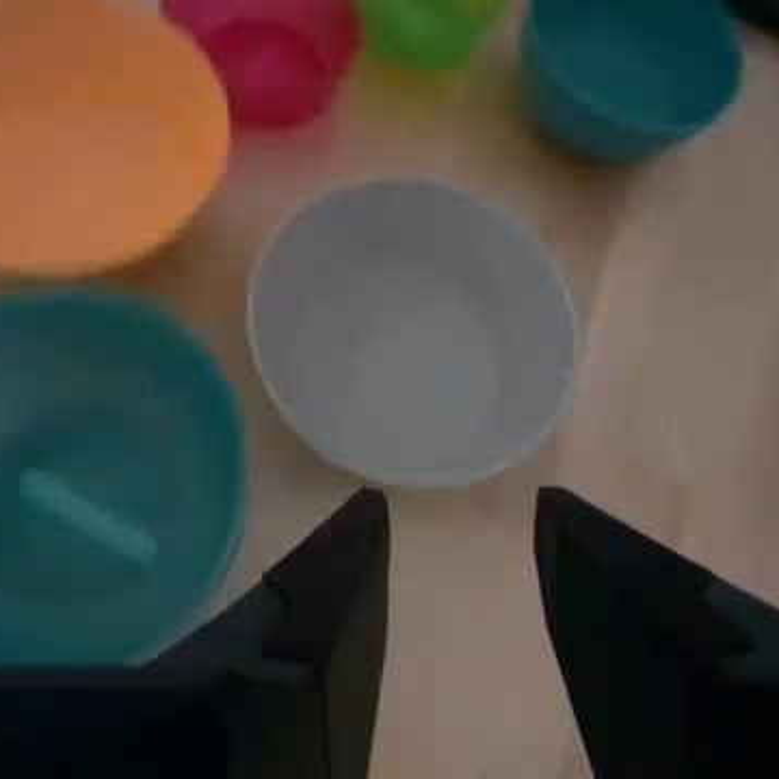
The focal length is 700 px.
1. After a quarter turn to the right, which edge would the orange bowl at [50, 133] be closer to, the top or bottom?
Top.
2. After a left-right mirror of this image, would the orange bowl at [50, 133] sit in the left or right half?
Right.
